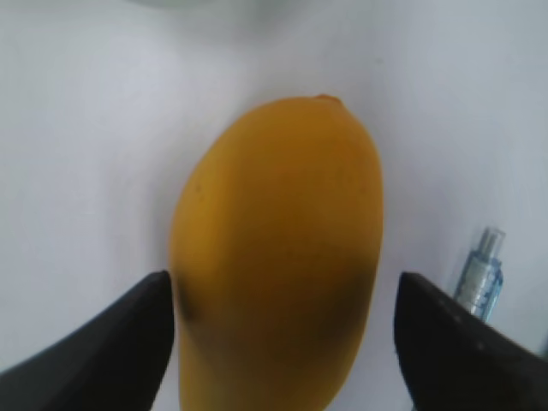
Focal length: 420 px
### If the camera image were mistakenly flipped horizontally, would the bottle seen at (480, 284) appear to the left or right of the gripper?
left

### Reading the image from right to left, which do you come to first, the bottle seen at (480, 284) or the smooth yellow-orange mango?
the bottle

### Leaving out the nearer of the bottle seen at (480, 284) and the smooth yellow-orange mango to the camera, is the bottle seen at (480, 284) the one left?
yes

